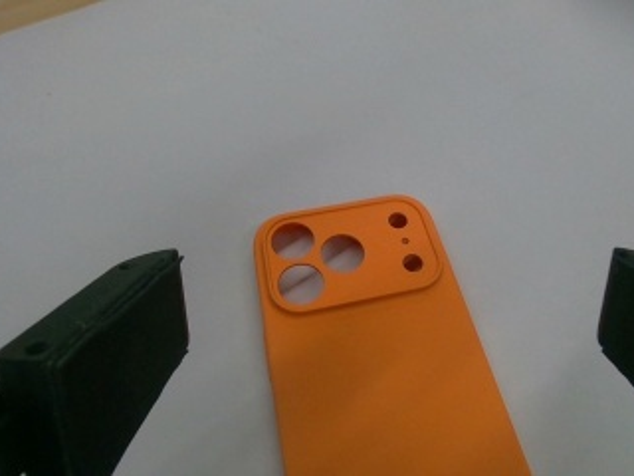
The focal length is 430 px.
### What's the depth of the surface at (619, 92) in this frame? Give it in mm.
231 mm.

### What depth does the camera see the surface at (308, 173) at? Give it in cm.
20.7 cm.

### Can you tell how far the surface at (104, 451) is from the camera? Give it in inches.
2.5 in.

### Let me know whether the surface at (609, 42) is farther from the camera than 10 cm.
Yes.

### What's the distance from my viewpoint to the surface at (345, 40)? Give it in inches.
10.2 in.

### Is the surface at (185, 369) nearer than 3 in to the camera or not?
No.

